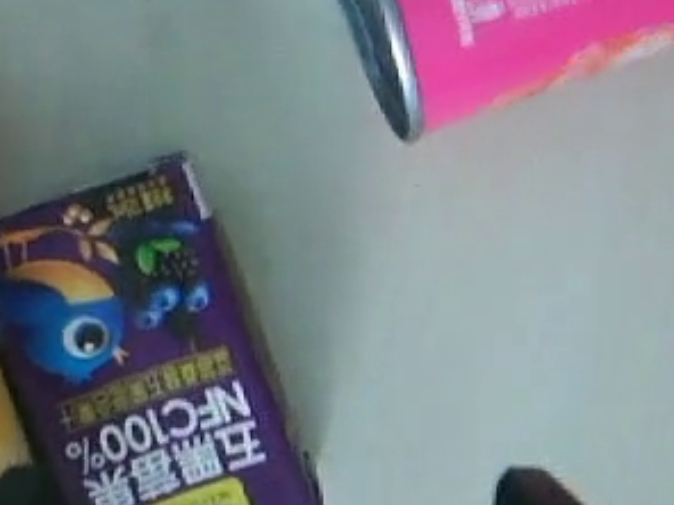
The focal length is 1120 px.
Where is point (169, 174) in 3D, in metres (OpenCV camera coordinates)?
(-0.034, -0.016, 0.226)

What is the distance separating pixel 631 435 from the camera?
0.895ft

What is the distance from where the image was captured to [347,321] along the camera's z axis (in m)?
0.26

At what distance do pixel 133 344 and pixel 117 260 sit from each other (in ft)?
0.06

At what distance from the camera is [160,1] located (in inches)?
9.84

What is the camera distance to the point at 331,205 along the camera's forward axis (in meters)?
0.26

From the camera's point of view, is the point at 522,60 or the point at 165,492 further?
the point at 165,492

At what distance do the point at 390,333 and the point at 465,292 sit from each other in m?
0.02

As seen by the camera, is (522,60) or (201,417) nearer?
(522,60)

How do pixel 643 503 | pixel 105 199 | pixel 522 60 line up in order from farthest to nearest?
pixel 643 503, pixel 105 199, pixel 522 60

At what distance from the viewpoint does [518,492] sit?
0.11 m

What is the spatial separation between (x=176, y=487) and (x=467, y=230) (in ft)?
0.29

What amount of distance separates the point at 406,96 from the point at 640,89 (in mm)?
89

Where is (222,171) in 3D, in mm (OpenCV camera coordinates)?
(-26, -19, 256)

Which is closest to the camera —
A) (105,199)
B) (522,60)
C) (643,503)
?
(522,60)

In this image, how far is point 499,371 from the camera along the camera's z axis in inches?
10.56

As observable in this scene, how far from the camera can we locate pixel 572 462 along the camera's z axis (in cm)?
27.2

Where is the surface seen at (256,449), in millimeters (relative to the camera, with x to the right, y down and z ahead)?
(-17, 41, 233)

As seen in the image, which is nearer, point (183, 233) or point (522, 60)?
point (522, 60)

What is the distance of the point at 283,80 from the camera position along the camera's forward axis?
0.833 ft

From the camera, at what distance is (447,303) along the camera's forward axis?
0.27m

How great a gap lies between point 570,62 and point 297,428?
105 mm

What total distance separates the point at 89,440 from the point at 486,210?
0.340ft
